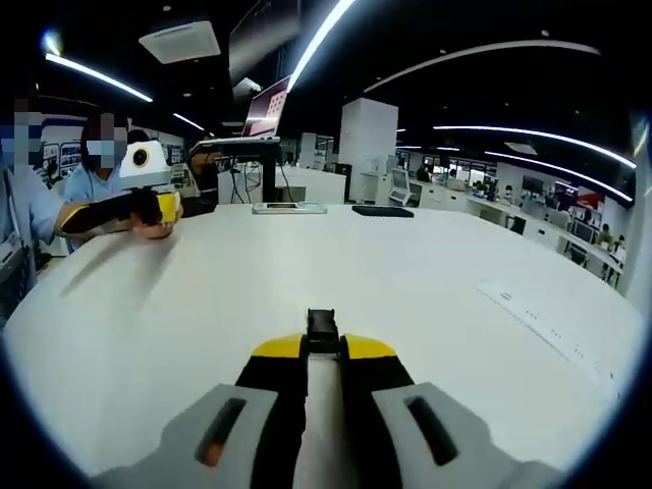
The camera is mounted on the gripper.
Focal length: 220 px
What distance is point (252, 180) from the camera at?
1: 172.4 centimeters
2: 339.1 centimeters
Answer:
1
Distance of point (435, 254) from the lens?
1: 29.1 centimeters
2: 14.5 centimeters
3: 7.2 centimeters
4: 3.6 centimeters
Answer:
1
what depth is point (162, 369) at
1: 21.4 centimeters
2: 8.2 centimeters
3: 13.3 centimeters
Answer:
2
is point (186, 208) more distant from the lens than point (426, 281)
1: Yes
2: No
Answer:
1
